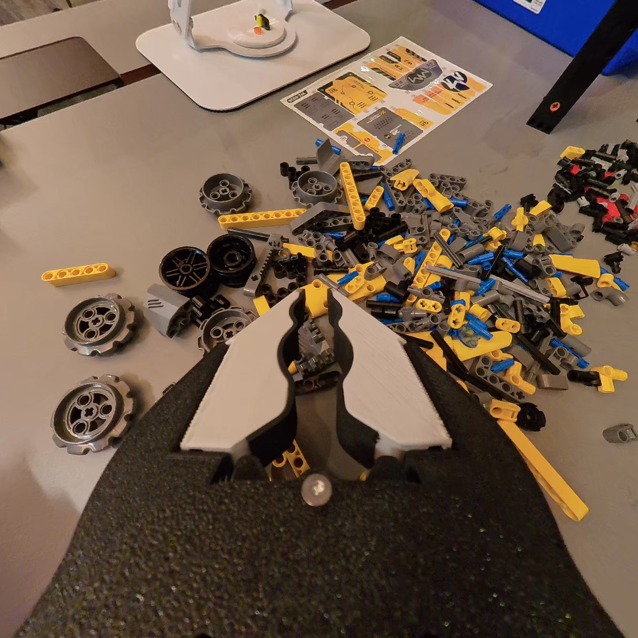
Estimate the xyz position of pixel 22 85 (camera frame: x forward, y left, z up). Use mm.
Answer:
(258, 285, 225)

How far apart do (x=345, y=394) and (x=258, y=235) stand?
0.155 m

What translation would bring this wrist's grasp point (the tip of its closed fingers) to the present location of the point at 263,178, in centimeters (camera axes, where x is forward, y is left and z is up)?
(7.2, 4.7, 10.4)

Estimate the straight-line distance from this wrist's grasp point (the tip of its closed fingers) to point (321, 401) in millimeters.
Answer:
63

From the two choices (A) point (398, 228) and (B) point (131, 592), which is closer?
(B) point (131, 592)

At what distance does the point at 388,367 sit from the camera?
8.6 cm

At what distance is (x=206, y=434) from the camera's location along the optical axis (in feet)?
0.216

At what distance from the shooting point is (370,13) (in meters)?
0.341

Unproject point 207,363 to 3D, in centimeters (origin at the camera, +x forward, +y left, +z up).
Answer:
(8.7, 3.6, -1.4)

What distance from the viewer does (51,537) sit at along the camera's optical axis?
0.129 meters

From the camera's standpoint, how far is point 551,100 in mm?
243

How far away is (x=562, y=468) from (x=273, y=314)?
180 mm

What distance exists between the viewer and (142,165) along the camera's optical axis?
0.736 ft

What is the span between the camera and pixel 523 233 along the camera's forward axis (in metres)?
0.194

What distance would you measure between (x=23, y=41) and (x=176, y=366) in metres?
0.416

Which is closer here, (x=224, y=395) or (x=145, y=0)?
(x=224, y=395)

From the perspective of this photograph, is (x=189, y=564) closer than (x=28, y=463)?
Yes

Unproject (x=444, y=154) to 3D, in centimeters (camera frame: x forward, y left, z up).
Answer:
(24.5, -11.5, 15.1)

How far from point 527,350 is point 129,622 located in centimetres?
20.6

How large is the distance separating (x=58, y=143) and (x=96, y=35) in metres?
0.178

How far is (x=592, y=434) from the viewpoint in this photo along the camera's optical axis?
0.157m

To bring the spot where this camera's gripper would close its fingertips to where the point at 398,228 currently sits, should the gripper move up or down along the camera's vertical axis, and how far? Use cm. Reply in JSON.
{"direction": "up", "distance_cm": 5.2}

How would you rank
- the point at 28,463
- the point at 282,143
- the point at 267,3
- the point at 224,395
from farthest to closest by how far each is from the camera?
the point at 267,3 → the point at 282,143 → the point at 28,463 → the point at 224,395

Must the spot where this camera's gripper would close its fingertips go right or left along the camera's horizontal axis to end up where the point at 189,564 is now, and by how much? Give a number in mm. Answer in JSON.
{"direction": "left", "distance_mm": 21}

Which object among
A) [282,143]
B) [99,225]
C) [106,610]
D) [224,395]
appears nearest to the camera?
[106,610]

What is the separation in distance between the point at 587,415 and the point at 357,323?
0.165 metres

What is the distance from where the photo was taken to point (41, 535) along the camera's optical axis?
12.9cm
